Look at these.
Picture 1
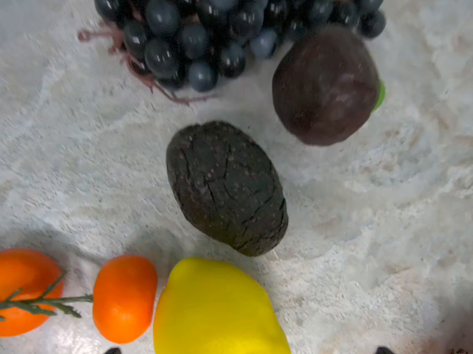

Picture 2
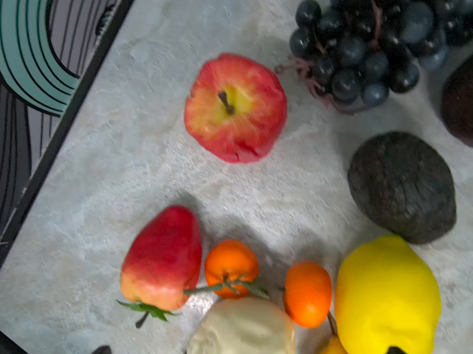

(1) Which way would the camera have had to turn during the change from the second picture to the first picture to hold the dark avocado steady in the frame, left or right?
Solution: left
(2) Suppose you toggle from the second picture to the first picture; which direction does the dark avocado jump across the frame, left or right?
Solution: left
